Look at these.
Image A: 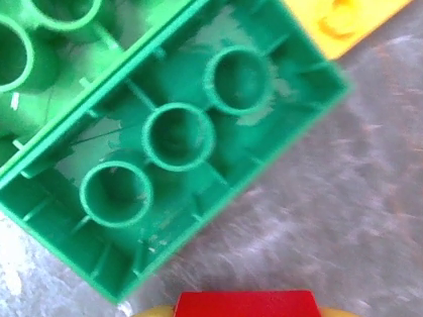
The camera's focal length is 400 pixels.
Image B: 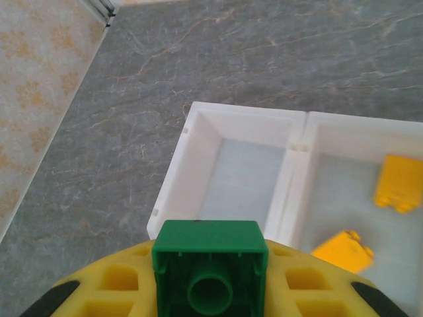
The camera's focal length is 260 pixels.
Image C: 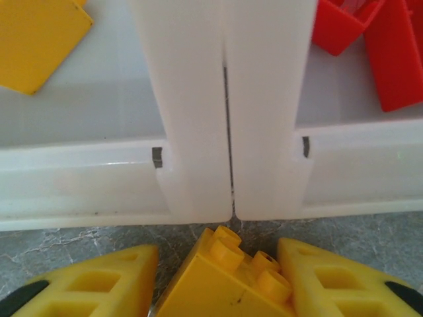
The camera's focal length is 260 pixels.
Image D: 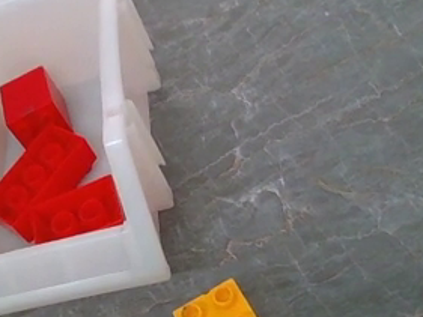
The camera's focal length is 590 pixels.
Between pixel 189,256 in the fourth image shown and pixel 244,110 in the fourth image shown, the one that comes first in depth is pixel 189,256 in the fourth image shown.
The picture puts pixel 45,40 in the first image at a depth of 82 millimeters.
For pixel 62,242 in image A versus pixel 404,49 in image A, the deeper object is pixel 404,49 in image A.
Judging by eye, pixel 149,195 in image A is 77 millimeters from the camera.
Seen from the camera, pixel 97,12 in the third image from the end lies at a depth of 597 millimeters.
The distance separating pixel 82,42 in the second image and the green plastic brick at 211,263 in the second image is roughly 669 millimeters.
